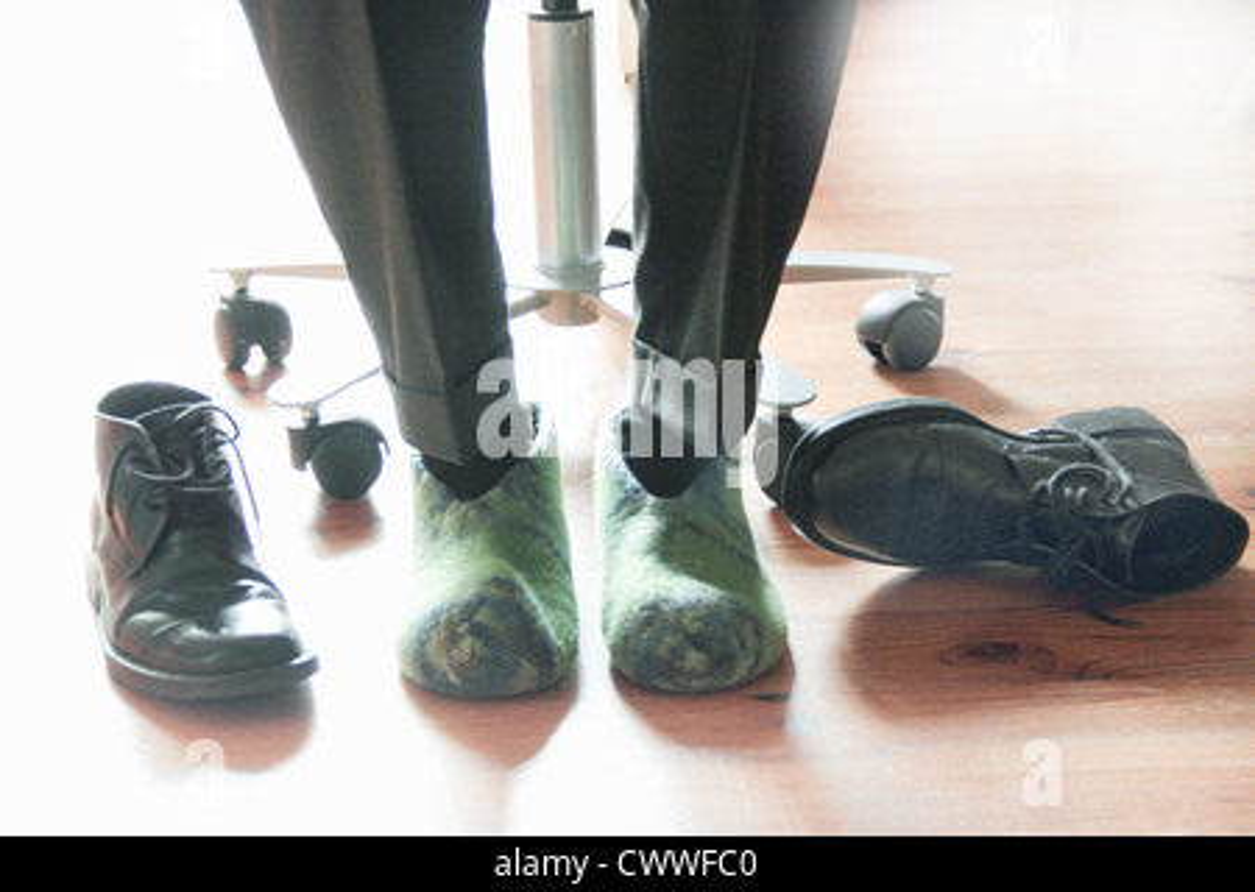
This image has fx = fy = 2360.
distance camera the green fuzzy slipper at (492,583)
Answer in a sentence.
Answer:
The distance between the lens and the green fuzzy slipper at (492,583) is 1.5 m.
Estimate the true distance between the green fuzzy slipper at (492,583) and the surface at (444,232). Answer in a sentence.
Answer:
As the crow flies, the green fuzzy slipper at (492,583) to the surface at (444,232) is 0.2 m.
The black ankle boot at (182,556): less than 0.71 m from camera?
Answer:
no
Roughly how far is the black ankle boot at (182,556) from the surface at (1047,726) in the actual scene? Answer in a sentence.
Answer:
The direct distance between the black ankle boot at (182,556) and the surface at (1047,726) works out to 0.6 m.
How far is the surface at (1047,726) from where the picture was taken? Answer in a sentence.
Answer:
In camera coordinates, the surface at (1047,726) has a depth of 1.4 m.
